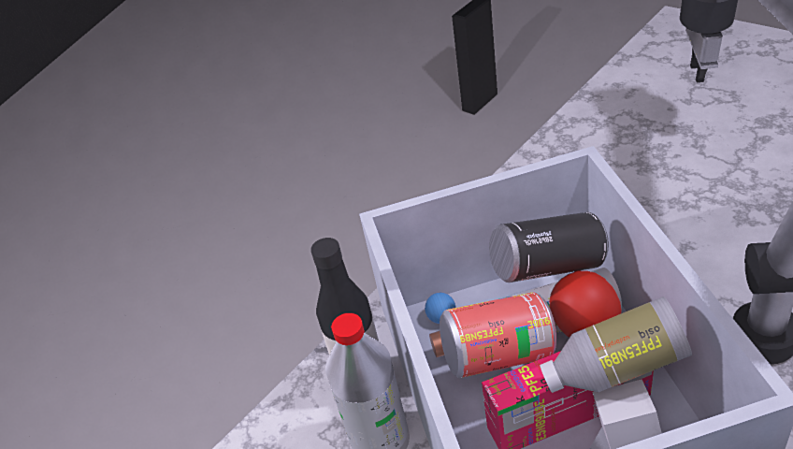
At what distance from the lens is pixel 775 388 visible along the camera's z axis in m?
0.683

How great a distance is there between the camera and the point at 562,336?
3.174 ft

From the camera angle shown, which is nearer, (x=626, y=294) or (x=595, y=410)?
(x=595, y=410)

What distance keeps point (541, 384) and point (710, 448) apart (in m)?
0.184

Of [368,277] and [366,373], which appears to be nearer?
[366,373]

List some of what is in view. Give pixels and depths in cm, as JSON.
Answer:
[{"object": "bottle", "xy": [619, 349], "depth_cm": 75.8}, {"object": "block", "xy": [627, 413], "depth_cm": 76.9}]

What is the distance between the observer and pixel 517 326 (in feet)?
2.695

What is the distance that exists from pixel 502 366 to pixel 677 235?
38.2cm

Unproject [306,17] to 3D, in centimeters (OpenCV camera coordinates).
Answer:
(-36.4, -83.6, 316.6)

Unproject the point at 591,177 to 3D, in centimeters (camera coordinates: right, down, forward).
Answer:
(24.0, -5.8, 96.6)

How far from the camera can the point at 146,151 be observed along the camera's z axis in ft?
8.599

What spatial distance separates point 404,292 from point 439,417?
0.324 meters

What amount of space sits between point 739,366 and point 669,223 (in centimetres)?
38.5

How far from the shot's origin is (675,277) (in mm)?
811

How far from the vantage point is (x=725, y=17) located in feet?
3.450

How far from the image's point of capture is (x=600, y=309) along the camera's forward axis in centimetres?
85.5

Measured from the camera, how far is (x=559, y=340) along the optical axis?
3.162 feet

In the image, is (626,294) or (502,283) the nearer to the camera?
(626,294)
